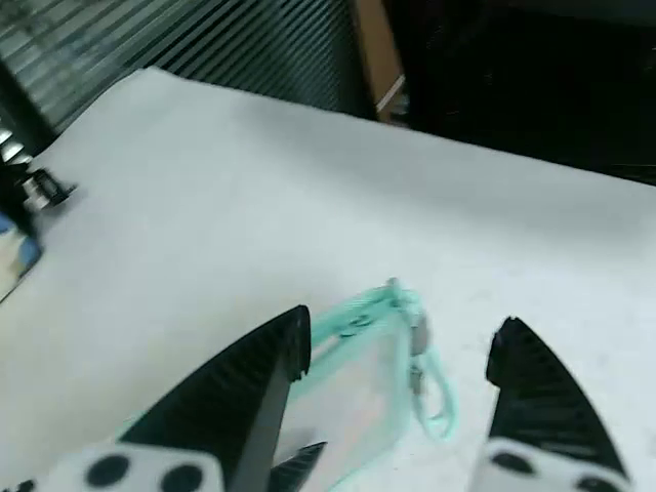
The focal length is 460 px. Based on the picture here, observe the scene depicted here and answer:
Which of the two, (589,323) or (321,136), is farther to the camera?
(321,136)

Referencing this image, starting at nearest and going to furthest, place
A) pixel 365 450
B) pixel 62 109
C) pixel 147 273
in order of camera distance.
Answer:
pixel 365 450 → pixel 147 273 → pixel 62 109

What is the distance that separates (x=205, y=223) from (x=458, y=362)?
298 millimetres

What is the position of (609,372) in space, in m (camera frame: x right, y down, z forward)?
(0.206, 0.096, 0.352)

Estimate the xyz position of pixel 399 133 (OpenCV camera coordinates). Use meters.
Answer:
(0.070, -0.129, 0.530)

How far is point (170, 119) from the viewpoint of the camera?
0.622 m

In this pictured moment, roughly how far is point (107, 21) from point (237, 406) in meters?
0.807

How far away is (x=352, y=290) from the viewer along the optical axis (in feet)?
1.397

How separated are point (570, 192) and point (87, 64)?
2.289 feet

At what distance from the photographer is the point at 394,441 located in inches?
13.70

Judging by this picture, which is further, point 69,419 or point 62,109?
point 62,109

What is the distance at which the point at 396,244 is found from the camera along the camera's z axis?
0.446m

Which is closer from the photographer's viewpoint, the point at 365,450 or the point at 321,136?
the point at 365,450

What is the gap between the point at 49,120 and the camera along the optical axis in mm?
669

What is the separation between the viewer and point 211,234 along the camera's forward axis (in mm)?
493

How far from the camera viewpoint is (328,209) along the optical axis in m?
0.485

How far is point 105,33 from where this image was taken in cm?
72.1

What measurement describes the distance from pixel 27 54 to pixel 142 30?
20.3 centimetres

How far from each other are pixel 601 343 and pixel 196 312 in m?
0.350

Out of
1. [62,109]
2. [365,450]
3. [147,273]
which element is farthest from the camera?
[62,109]

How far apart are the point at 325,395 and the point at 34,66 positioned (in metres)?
0.615

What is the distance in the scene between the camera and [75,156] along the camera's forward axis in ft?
2.019

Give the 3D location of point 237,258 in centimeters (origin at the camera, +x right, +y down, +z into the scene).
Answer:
(-10.2, 1.3, 46.8)
